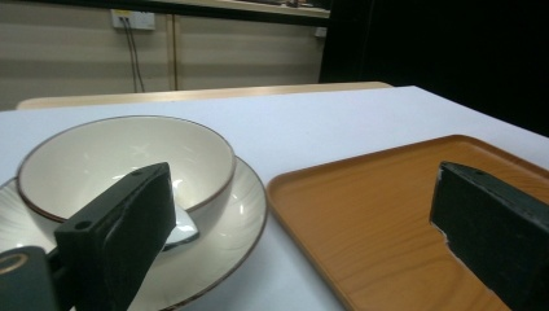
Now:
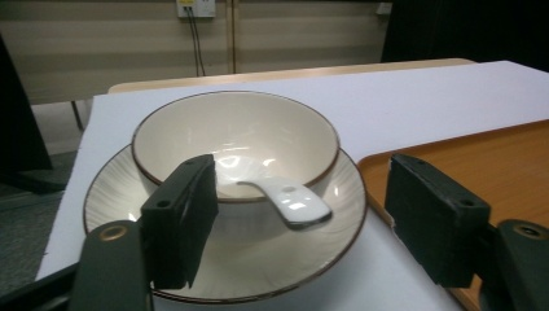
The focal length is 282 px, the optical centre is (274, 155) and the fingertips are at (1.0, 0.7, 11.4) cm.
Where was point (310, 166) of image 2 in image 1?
[209, 186]
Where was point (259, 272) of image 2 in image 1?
[160, 291]
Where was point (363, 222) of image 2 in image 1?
[259, 237]
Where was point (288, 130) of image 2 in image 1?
[195, 151]
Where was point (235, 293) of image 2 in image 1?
out of view
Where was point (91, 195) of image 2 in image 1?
out of view
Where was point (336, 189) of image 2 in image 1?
[241, 208]
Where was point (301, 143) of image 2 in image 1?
[206, 164]
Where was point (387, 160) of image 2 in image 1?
[299, 177]
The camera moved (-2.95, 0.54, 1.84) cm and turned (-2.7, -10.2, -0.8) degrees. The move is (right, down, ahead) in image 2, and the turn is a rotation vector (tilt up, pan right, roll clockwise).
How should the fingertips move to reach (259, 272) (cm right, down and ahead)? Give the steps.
In image 1: (160, 291)
Lens distortion: small
Without the rotation = (160, 291) rotated by (2.7, 10.2, 0.8) degrees = (215, 267)
Shift in x = 215 − 259 = -44 px
Pixels from centre = 215 − 274 = -59 px
Depth = (focal length × move right − pixels from centre × move ahead) ÷ shift = (282 × (-2.95) − (-59) × 1.84) ÷ (-44) = (-831.9 − (-108.56)) ÷ (-44) = -723.34 ÷ (-44) = 16.4 cm
Right of the camera = (x − centre x) × depth ÷ focal length = (259 − 274) × 16.4 ÷ 282 = -0.9 cm
Down from the camera = (y − centre y) × depth ÷ focal length = (272 − 155) × 16.4 ÷ 282 = 6.8 cm
Offset = (right, down, depth) − fingertips = (-0.9, 6.8, 16.4) − (1.0, 0.7, 11.4) = (-1.9, 6.1, 5.0) cm
Between the fingers? no
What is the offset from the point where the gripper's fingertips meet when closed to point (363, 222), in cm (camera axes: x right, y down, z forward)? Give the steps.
In image 1: (259, 237)
Lens distortion: small
Without the rotation = (259, 237) rotated by (2.7, 10.2, 0.8) degrees = (308, 223)
Shift in x = 308 − 363 = -55 px
Pixels from centre = 308 − 274 = 34 px
Depth = (focal length × move right − pixels from centre × move ahead) ÷ shift = (282 × (-2.95) − 34 × 1.84) ÷ (-55) = (-831.9 − 62.56) ÷ (-55) = -894.46 ÷ (-55) = 16.3 cm
Right of the camera = (x − centre x) × depth ÷ focal length = (363 − 274) × 16.3 ÷ 282 = 5.1 cm
Down from the camera = (y − centre y) × depth ÷ focal length = (222 − 155) × 16.3 ÷ 282 = 3.9 cm
Offset = (right, down, depth) − fingertips = (5.1, 3.9, 16.3) − (1.0, 0.7, 11.4) = (4.1, 3.2, 4.9) cm
Between the fingers? no
